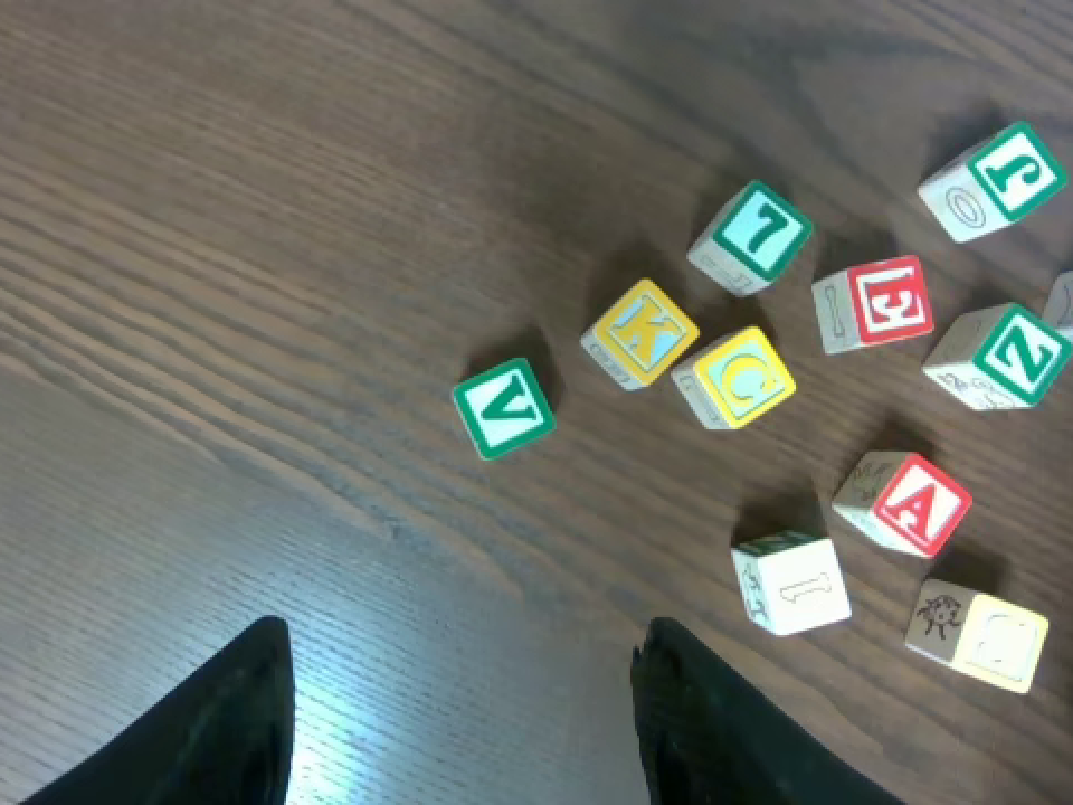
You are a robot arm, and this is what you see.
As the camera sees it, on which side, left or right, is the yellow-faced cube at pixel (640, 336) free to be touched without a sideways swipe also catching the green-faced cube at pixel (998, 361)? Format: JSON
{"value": "left"}
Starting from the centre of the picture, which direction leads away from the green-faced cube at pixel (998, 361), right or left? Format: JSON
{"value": "left"}
